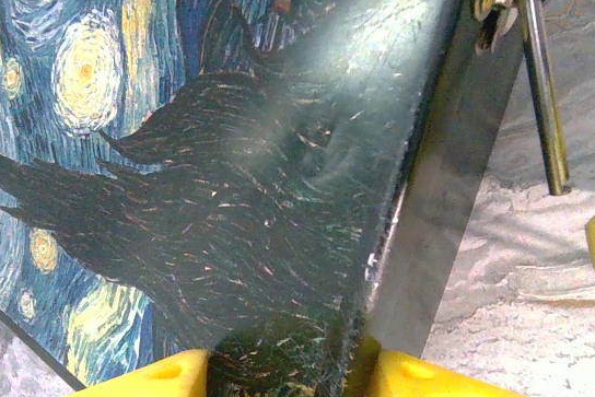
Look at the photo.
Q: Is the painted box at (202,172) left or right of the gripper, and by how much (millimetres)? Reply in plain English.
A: The left/right displacement of the painted box at (202,172) relative to the tool tip is 19 mm left.
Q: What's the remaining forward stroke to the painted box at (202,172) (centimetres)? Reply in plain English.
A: Depth-wise, along the approach, the painted box at (202,172) lies in front of the fingers by 2 cm.
